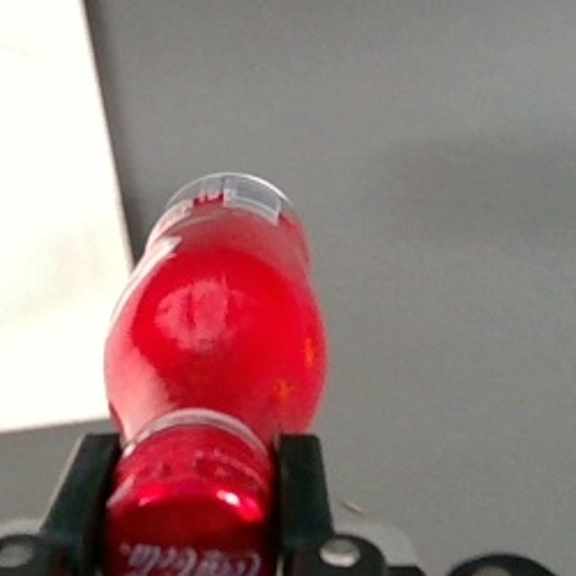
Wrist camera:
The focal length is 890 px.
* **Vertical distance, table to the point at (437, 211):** 0.0cm
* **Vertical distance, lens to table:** 45.4cm
